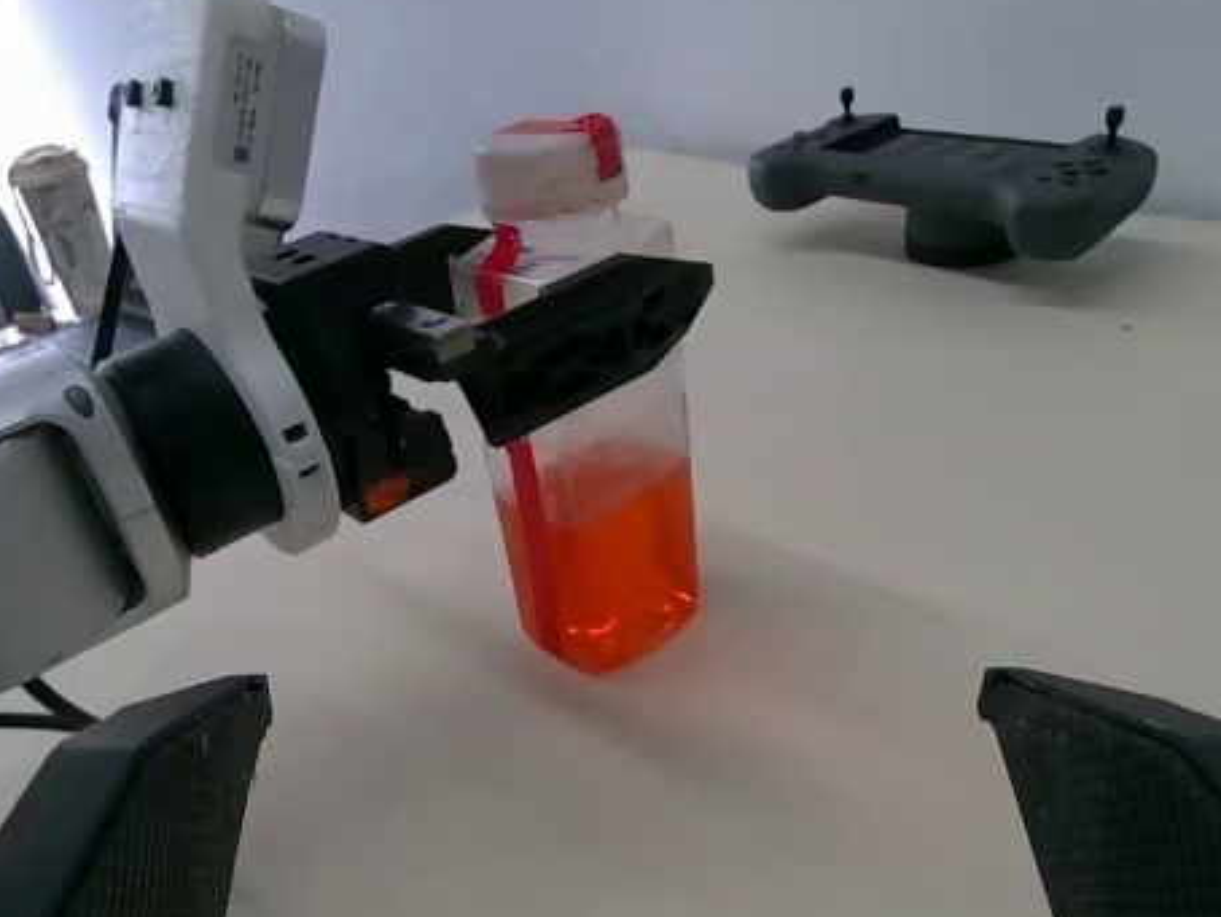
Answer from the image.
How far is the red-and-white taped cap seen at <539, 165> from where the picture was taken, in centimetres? 24.6 cm
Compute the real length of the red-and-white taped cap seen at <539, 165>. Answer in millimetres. 34 mm
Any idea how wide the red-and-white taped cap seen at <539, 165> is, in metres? 0.023 m
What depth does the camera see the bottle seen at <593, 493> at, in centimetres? 29.6 cm
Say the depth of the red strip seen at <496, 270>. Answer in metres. 0.258 m
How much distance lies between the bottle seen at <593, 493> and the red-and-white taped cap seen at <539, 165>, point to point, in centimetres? 8.9 cm
